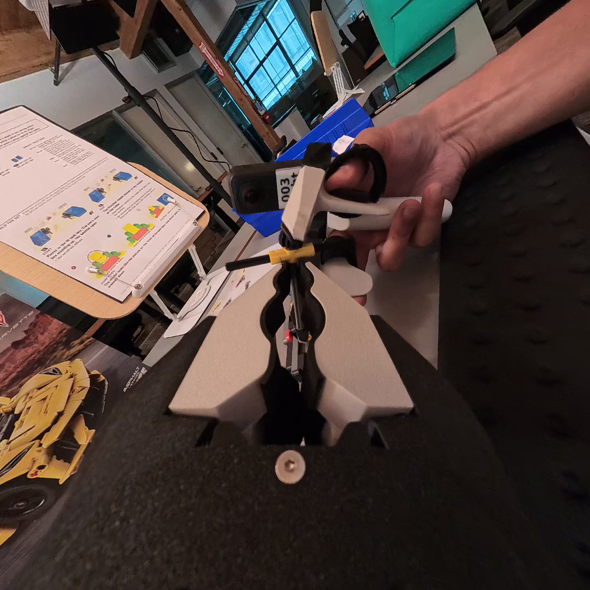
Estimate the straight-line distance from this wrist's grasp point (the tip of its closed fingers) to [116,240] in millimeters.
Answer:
501

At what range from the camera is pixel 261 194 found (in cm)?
24.7

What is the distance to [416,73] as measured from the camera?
2.313 ft

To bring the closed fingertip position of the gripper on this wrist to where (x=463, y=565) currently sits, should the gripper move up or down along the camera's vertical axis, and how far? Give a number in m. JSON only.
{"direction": "down", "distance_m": 0.056}

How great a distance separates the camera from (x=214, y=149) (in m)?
4.916

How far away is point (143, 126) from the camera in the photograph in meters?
3.979

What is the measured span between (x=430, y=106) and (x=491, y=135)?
2.23 inches

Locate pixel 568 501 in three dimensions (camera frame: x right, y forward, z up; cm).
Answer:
(10.0, 9.0, -7.5)

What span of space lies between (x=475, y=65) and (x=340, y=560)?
2.418 ft

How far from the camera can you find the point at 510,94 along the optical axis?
0.642 ft

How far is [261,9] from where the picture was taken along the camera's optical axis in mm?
4794

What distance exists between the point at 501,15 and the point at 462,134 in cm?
145.2

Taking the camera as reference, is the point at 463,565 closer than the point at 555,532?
Yes

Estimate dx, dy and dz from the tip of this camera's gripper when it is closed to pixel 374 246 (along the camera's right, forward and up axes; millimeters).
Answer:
(72, 72, 30)

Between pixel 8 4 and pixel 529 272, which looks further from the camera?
pixel 8 4

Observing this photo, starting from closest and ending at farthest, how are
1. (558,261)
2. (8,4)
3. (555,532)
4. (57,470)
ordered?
(555,532)
(558,261)
(57,470)
(8,4)

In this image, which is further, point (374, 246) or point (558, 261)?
point (374, 246)

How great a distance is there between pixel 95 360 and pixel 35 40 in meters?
5.091

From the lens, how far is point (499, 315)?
0.145m

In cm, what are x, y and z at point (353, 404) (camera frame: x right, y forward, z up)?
(1.6, 6.6, -2.9)

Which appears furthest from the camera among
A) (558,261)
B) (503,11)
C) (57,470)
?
(503,11)

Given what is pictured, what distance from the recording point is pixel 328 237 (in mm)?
216

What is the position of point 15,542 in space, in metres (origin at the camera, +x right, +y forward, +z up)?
(-0.325, 0.288, -0.287)

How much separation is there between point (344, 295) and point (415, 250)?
7.24 inches

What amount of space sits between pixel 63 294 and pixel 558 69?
2.169 feet

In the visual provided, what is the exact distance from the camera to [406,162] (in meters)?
0.202

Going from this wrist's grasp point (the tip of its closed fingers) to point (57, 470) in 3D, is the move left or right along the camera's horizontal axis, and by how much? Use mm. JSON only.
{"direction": "left", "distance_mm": 322}
